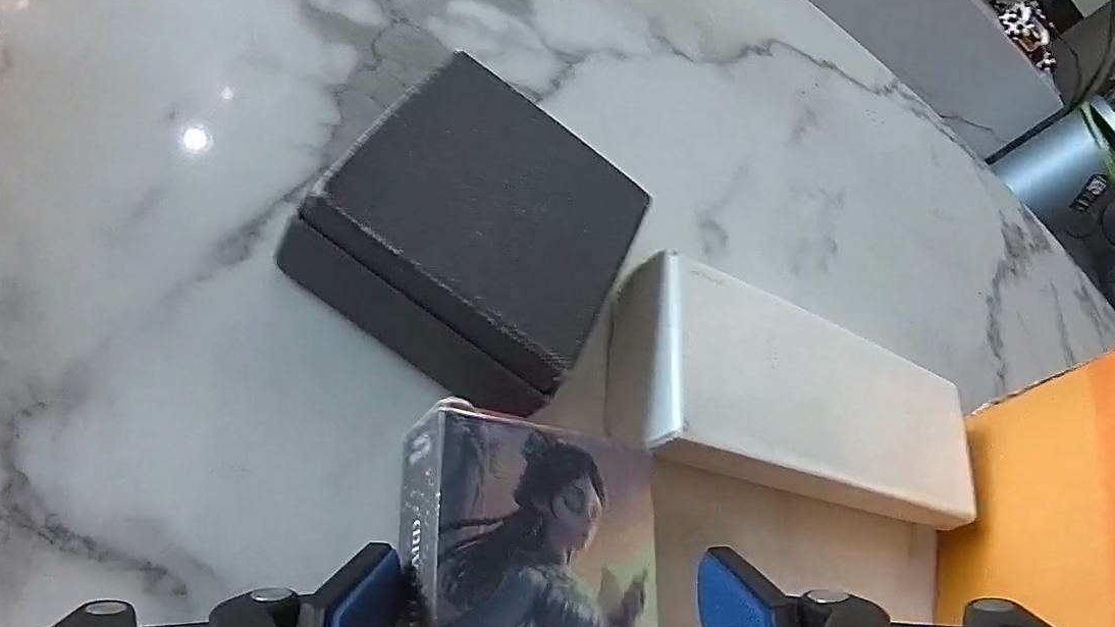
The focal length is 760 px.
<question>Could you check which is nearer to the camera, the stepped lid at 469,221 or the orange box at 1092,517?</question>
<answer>The nearer one is the stepped lid.</answer>
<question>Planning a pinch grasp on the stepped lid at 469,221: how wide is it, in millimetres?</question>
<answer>Probably around 70 mm.</answer>
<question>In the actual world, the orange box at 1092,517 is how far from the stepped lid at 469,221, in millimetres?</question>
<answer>approx 224 mm</answer>
